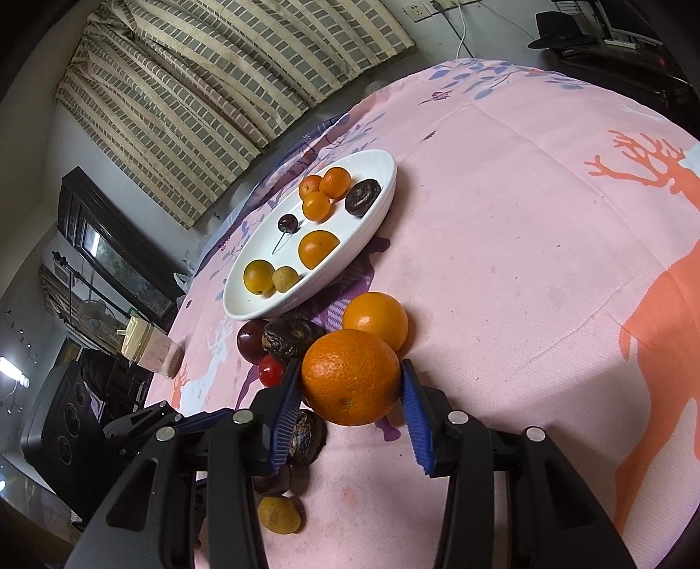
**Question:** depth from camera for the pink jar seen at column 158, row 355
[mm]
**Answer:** 380 mm

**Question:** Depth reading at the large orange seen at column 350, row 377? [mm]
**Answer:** 101 mm

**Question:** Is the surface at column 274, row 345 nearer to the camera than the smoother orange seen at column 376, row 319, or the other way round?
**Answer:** The smoother orange seen at column 376, row 319

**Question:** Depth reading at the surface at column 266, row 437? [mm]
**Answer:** 71 mm

